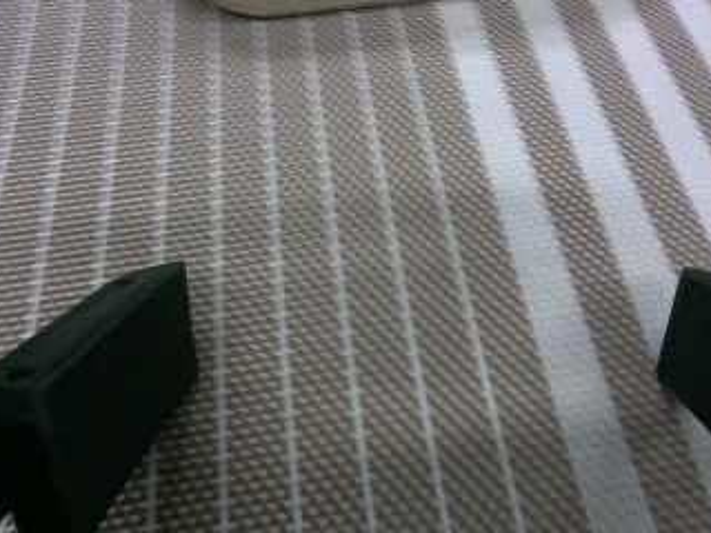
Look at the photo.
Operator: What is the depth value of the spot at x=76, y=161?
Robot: Approximately 12.1 cm.
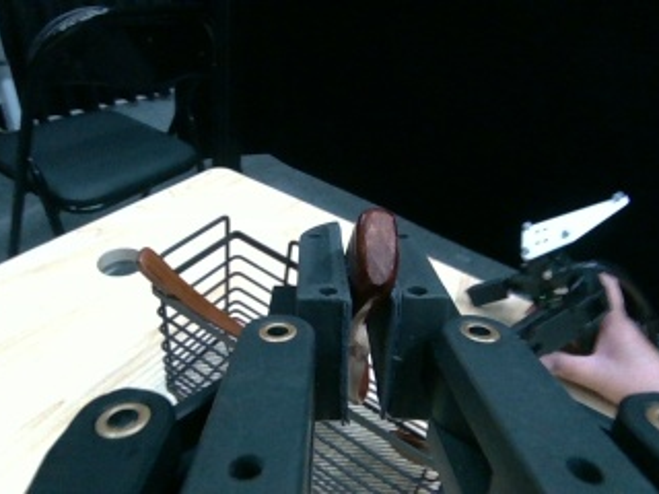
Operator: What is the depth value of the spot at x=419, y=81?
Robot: Approximately 135.5 cm.
